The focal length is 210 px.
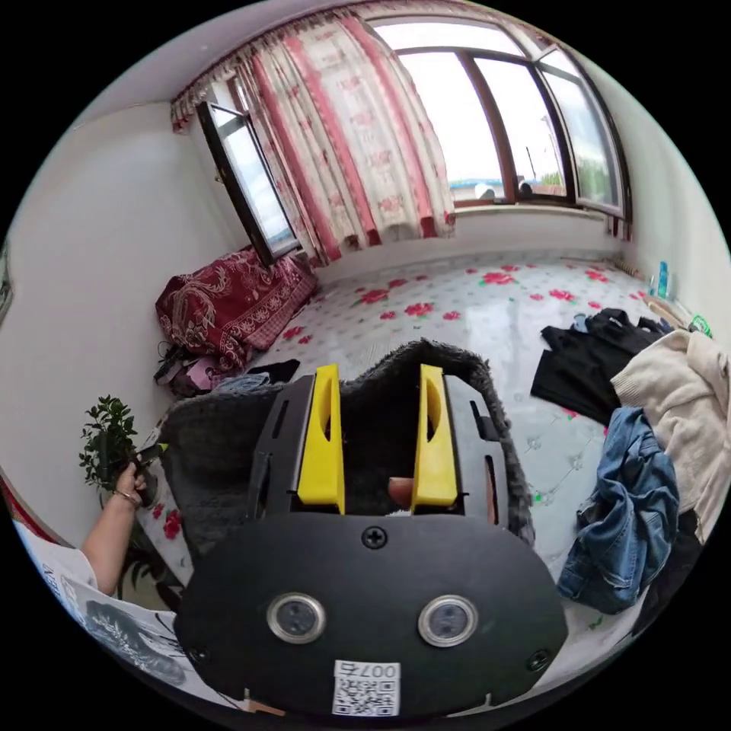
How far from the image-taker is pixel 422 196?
102.8 centimetres

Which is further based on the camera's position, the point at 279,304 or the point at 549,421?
the point at 279,304

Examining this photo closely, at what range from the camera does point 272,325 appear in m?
1.220

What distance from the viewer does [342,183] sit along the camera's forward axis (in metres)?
1.018

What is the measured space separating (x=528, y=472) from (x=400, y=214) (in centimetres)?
144.3

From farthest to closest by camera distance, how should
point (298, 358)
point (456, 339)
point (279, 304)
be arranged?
point (279, 304)
point (298, 358)
point (456, 339)

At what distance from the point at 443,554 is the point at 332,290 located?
166.0 cm

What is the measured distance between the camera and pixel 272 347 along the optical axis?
3.762 ft

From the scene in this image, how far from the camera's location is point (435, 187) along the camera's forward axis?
0.971m

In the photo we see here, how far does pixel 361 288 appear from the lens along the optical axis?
137.1 cm

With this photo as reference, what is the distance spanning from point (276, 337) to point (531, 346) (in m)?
1.277

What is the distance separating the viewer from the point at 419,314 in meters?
0.936

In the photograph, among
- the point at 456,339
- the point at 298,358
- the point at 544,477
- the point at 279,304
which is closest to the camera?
the point at 544,477

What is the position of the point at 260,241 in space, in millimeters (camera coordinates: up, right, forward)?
(818, -669, 1082)

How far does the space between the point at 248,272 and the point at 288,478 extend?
1411 millimetres

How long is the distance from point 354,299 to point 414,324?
541 mm

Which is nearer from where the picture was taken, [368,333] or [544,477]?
[544,477]

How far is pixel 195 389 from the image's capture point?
890 millimetres

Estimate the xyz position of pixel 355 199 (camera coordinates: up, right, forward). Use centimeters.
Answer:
(109.6, -7.9, 108.8)

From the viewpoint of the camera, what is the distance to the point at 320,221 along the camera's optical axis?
3.939 feet

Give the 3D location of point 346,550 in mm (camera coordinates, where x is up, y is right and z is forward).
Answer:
(-43, -5, 41)

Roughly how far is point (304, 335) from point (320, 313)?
0.228 meters
